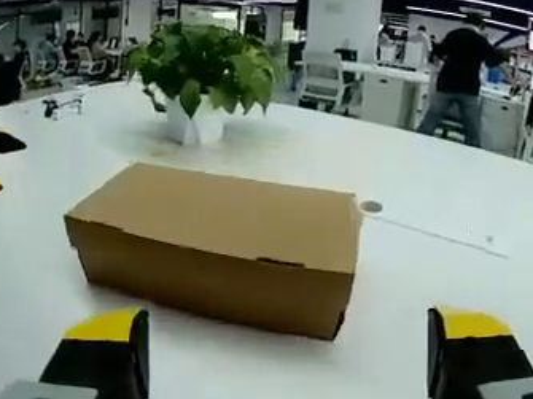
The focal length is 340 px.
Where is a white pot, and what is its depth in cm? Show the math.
Position in the image: (202, 131)
Edge pixels: (167, 120), (223, 120)
Span in pixels = 223 - 167 = 56 px
True span ~ 14.0 cm
Depth = focal length * true span / span in pixels = 340 * 14.0 / 56 = 85.0 cm
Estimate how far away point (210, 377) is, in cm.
24.4
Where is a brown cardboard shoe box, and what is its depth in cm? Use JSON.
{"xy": [234, 250], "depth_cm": 27.6}
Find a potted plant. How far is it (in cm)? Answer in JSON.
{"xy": [209, 69], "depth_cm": 68.8}
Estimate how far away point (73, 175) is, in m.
0.59
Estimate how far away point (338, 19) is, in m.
5.47
